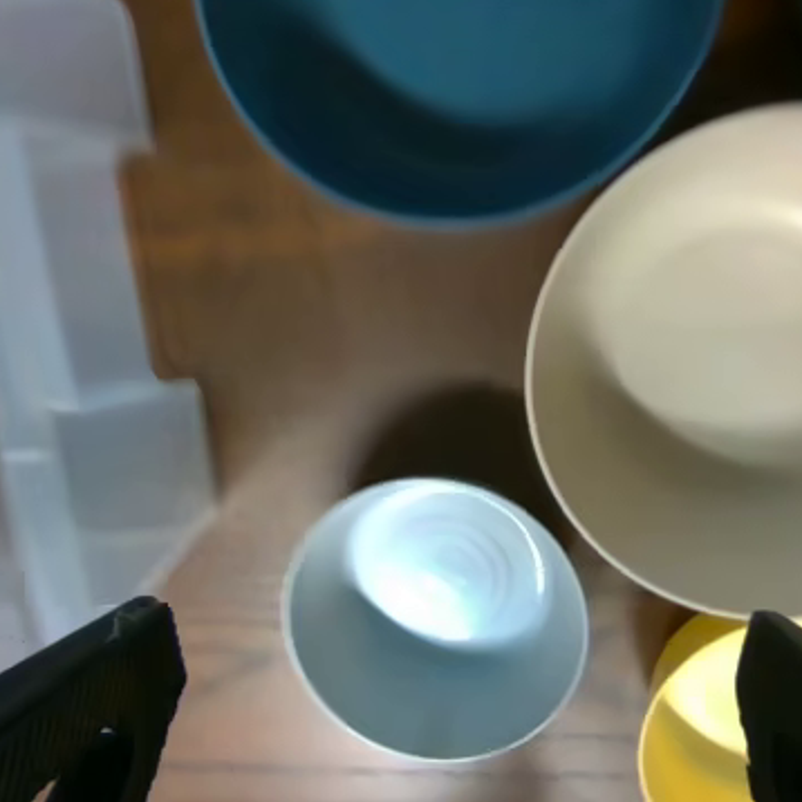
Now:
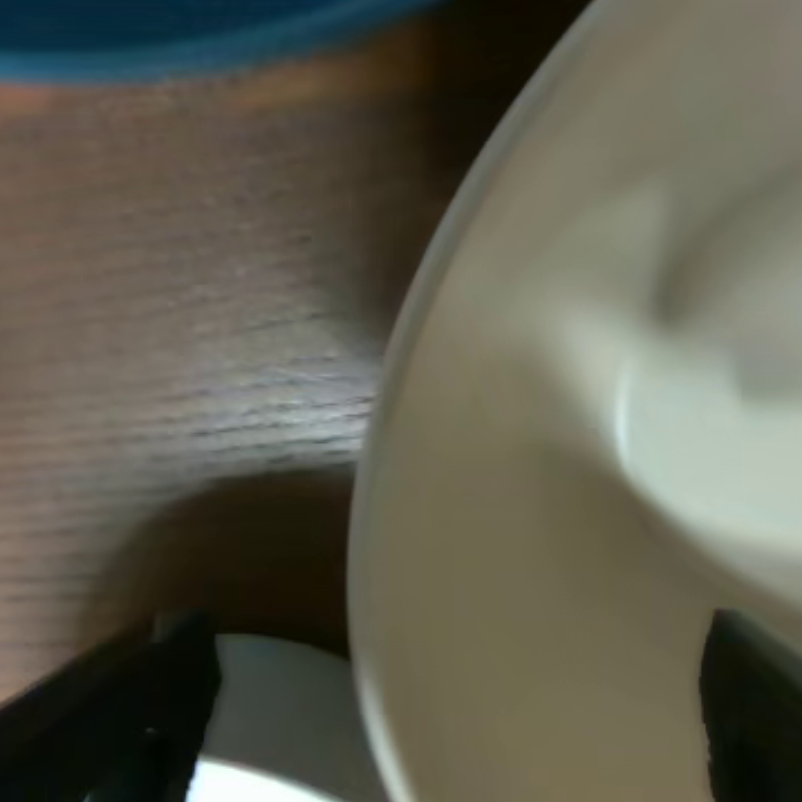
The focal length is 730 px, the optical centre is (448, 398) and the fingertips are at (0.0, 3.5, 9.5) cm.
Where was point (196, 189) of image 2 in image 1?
[457, 281]
